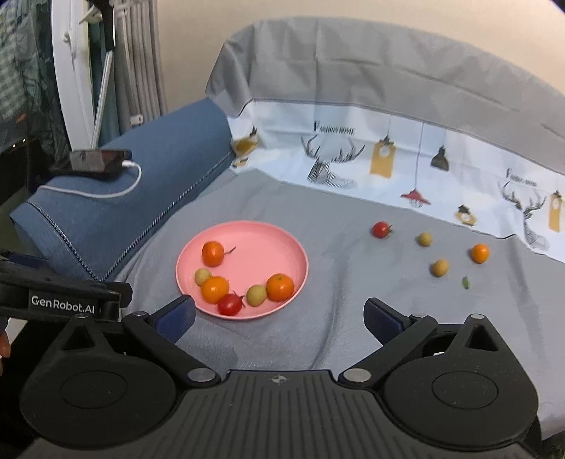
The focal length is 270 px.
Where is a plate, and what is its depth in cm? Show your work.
Location: (265, 250)
Opposite edges: (175, 270), (308, 270)
Apparent size = 308 - 175 = 133 px
Actual size ≈ 19.9 cm
Distance = focal length · actual size / apparent size = 270 · 19.9 / 133 = 40.4 cm
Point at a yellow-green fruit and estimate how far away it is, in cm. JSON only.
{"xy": [256, 295], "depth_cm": 35.2}
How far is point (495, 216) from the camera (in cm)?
52.1
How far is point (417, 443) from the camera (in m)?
0.033
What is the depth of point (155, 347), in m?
0.067
